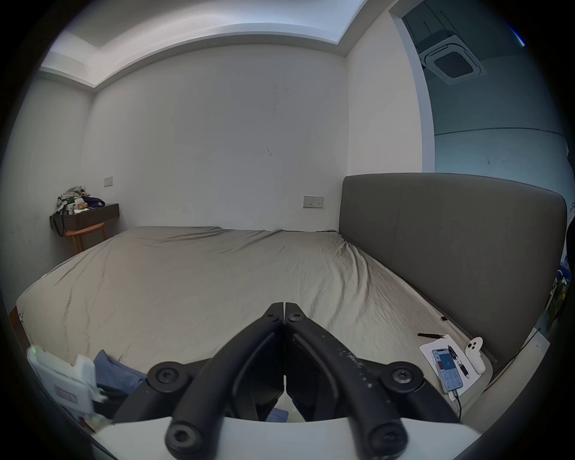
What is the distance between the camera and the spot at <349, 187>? Its depth is about 124.2 cm.
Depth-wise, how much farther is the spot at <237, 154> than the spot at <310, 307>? 73.1 cm, approximately.
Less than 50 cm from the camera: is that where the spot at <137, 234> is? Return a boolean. false
